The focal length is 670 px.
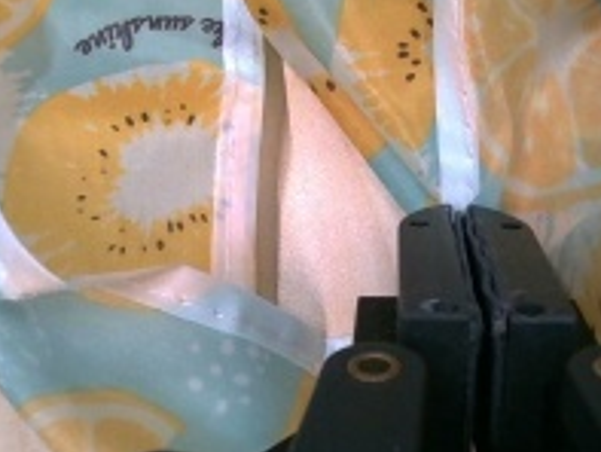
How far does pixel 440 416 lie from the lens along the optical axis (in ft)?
0.24

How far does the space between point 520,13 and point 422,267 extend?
3.9 cm

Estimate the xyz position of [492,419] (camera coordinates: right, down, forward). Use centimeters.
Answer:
(2.2, 2.2, 7.3)

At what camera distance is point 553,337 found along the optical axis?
6.9cm

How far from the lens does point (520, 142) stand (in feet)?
0.29

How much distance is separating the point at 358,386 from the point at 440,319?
13mm

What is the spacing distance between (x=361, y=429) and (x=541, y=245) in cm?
3.7

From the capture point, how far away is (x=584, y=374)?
62mm

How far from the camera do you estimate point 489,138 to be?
0.09 m

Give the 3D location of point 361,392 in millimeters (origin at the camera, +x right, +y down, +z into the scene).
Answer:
(6, 16, 65)

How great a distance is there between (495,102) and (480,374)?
0.04 m

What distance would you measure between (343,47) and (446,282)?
0.04 m

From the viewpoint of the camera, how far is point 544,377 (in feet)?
0.23

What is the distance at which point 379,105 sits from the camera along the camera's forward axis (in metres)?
0.09

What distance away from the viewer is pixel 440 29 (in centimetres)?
9.1

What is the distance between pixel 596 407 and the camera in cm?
5.8

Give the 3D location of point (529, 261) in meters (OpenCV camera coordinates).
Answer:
(0.028, 0.004, 0.080)
